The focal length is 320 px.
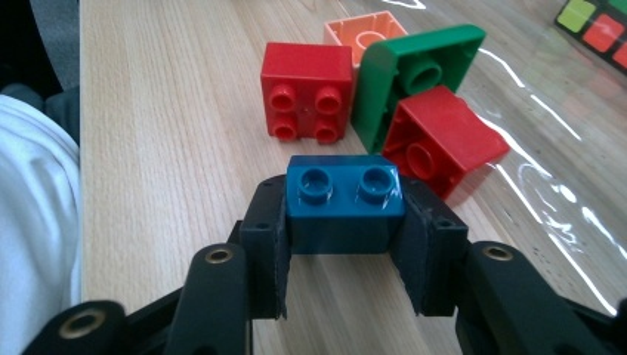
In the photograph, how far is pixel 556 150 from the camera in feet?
0.437

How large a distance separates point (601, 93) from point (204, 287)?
7.54 inches

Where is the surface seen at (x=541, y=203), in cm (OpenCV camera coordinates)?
(8.6, 0.9, 12.0)

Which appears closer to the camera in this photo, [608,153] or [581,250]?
[581,250]

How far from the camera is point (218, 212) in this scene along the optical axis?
11.6 centimetres

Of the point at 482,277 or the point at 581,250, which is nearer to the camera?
the point at 482,277

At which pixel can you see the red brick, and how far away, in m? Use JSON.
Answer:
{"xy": [445, 141], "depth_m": 0.095}

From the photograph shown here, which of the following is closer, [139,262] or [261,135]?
[139,262]

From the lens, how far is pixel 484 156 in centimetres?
9.2

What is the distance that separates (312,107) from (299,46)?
22 millimetres

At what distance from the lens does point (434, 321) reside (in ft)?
0.321

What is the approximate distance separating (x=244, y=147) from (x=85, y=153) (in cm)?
6.4

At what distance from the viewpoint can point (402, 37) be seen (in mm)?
98

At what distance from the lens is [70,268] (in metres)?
0.143

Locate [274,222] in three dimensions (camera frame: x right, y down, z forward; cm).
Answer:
(-0.9, 1.0, 7.2)

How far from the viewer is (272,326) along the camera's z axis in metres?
0.097

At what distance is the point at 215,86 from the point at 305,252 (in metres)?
0.092

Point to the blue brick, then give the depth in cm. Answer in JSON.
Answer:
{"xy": [343, 201], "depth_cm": 8.1}

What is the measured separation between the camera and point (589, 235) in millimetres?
113
